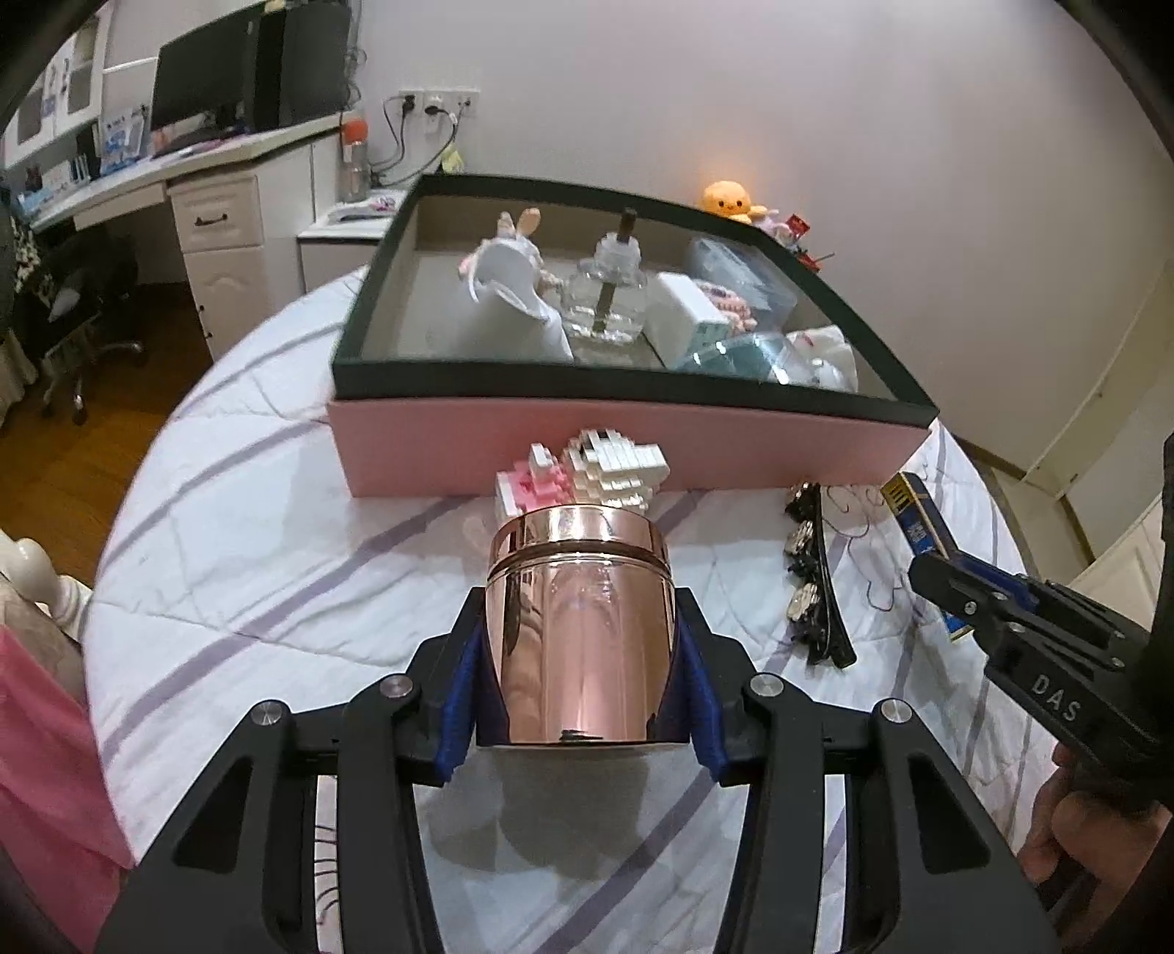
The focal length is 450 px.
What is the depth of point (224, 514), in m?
0.130
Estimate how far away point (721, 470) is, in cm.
18.1
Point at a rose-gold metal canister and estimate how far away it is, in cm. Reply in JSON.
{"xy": [580, 614], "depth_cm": 8.5}
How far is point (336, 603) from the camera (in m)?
0.124
